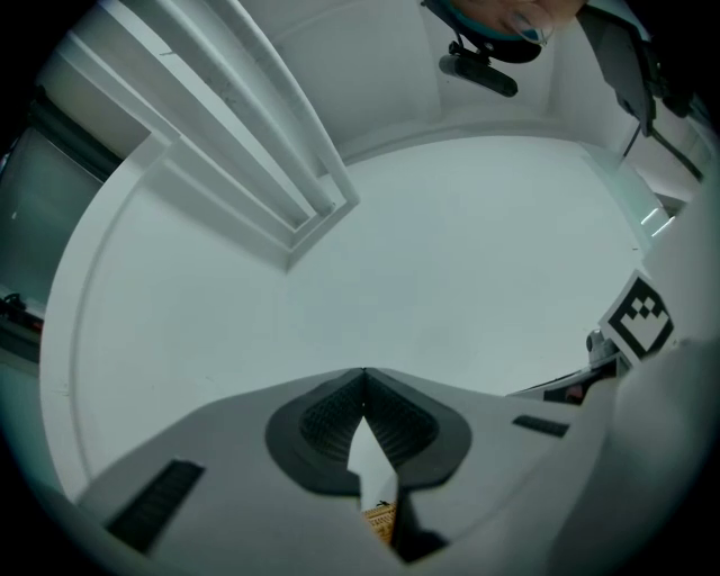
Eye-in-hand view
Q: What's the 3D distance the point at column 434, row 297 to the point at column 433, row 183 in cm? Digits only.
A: 68.7
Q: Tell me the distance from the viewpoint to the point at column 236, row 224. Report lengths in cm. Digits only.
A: 73.0
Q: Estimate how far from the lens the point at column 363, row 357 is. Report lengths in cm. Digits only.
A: 70.1
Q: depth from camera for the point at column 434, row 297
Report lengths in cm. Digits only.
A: 67.6
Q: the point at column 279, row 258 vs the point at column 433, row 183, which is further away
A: point at column 279, row 258
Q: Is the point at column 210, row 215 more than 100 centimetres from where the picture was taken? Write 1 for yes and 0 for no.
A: 0
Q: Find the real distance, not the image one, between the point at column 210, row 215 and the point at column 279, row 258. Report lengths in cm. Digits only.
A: 47.9
